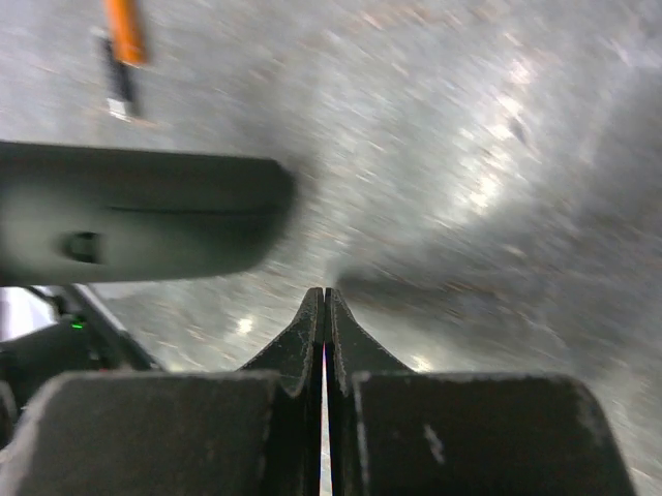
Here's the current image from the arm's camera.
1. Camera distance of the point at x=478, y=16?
10 centimeters.
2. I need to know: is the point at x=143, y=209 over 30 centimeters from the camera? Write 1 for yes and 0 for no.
0
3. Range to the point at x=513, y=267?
11 centimeters.
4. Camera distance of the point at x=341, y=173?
14 centimeters.
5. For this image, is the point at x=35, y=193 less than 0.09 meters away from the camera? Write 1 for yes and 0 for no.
0
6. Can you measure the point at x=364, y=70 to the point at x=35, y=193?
10 centimeters.
